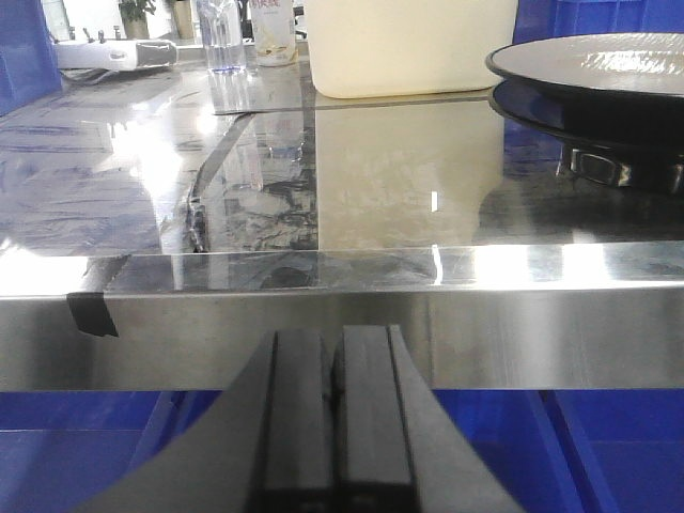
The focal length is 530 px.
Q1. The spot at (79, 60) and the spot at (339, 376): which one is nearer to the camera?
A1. That would be the spot at (339, 376).

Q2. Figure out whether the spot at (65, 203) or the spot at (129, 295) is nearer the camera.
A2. I'd say the spot at (129, 295).

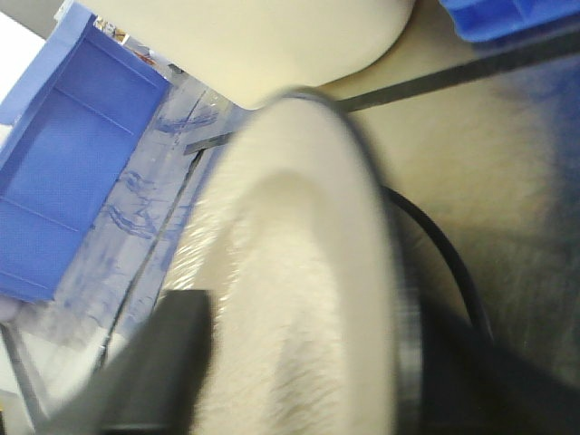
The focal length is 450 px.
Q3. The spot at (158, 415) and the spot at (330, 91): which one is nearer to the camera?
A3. That would be the spot at (158, 415).

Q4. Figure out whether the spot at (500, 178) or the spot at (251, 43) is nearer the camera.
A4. I'd say the spot at (500, 178).

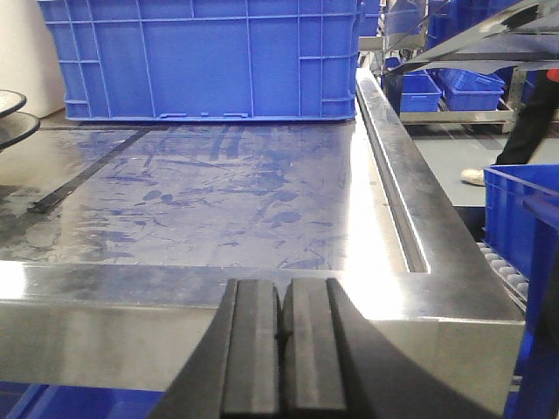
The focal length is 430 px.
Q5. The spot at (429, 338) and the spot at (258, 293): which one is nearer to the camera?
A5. That would be the spot at (258, 293).

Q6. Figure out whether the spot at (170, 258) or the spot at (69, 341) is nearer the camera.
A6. I'd say the spot at (69, 341).

